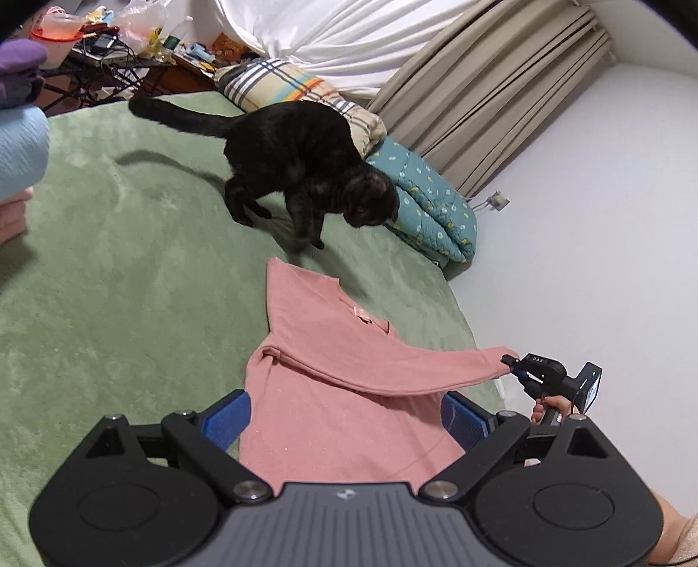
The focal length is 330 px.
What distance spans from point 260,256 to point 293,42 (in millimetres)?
1471

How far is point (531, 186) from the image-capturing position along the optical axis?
144.3 cm

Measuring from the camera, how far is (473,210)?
5.751 feet

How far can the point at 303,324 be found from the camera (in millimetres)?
473

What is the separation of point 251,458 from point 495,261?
1448 millimetres

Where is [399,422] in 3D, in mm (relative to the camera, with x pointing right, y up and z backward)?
(83, -162, -489)

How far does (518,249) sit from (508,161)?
788 millimetres

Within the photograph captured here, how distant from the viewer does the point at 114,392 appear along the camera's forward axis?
0.220m

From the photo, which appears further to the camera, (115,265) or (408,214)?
(408,214)

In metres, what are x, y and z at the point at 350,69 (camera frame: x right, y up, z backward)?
(0.019, 1.289, -1.326)

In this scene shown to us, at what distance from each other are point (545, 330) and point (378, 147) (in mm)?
1093

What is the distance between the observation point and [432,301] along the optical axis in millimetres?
1104

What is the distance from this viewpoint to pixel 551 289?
1092mm

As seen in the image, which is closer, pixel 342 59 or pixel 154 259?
pixel 154 259

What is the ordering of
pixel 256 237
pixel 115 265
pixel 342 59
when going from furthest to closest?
pixel 342 59, pixel 256 237, pixel 115 265

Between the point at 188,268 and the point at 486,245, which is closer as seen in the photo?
the point at 188,268

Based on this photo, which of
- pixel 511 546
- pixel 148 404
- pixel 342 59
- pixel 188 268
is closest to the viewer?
pixel 511 546

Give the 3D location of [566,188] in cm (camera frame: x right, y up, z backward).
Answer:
(106.1, 62.8, -122.4)

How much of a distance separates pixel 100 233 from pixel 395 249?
1.041 metres

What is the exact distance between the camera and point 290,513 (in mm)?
53

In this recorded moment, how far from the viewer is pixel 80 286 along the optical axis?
0.248 meters

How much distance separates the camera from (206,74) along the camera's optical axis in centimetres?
114.9

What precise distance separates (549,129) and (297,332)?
206.4cm
